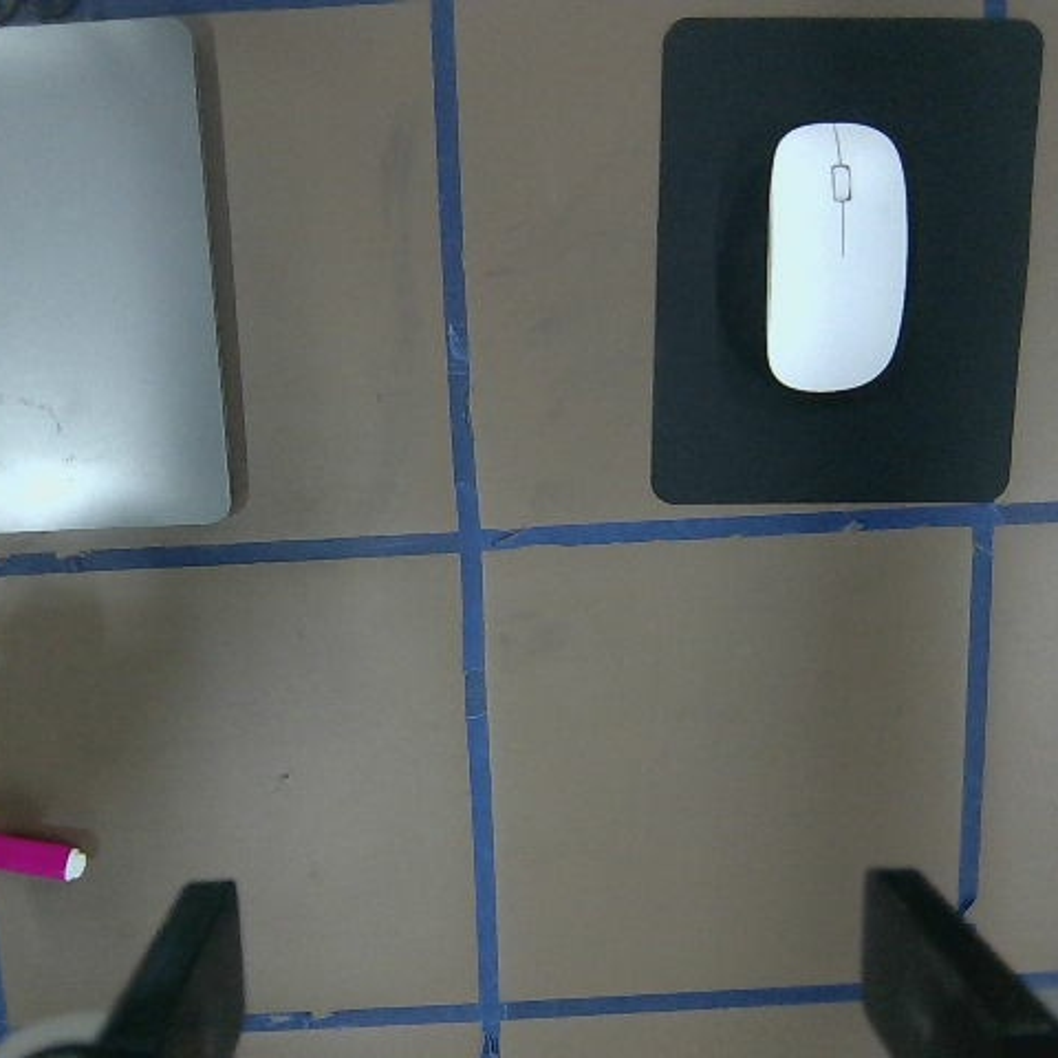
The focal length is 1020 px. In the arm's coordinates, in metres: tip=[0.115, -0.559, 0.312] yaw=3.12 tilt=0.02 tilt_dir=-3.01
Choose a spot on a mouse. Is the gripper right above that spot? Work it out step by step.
Mouse: pixel (840, 219)
Where the gripper would land: (491, 587)
Gap right in the picture ≈ 0.149 m
Gap up in the picture ≈ 0.157 m
Picture right, in the arm's axes = (cos(yaw), sin(yaw)) = (cos(3.12), sin(3.12)) = (-1.000, 0.022)
Picture up, in the arm's axes = (-sin(yaw), cos(yaw)) = (-0.022, -1.000)
Move = gap right × picture right + gap up × picture up = 0.149 × (-1.000, 0.022) + 0.157 × (-0.022, -1.000) = (-0.152, -0.154) m
New position = tip + move = (0.115, -0.559) + (-0.152, -0.154) = (-0.037, -0.713) m
Distance to move = √((-0.152)² + (-0.154)²) = 0.216 m
Lined up (within 0.02 m)? 0.216 ≥ 0.02, so no
